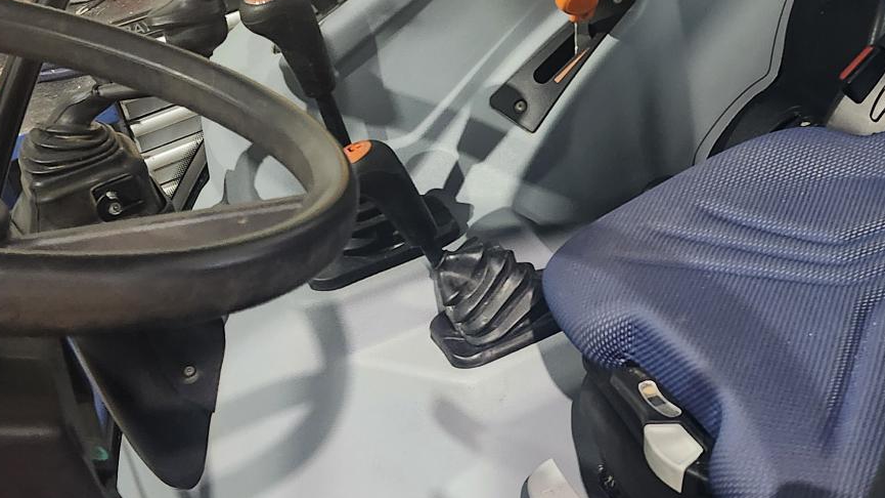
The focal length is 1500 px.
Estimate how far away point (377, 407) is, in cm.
127.5
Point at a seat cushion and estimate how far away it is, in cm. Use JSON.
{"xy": [872, 316], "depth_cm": 109.4}
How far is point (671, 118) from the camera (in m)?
1.608
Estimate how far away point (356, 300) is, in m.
1.311
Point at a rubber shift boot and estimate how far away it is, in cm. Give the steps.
Pixel: (487, 303)
Edges: (473, 236), (495, 357)
Apparent size = √((495 - 473)² + (357 - 236)²) = 123 px
Real size ≈ 10.4 cm
Distance = focal length × real size / apparent size = 1500 × 10.4 / 123 = 126.8 cm
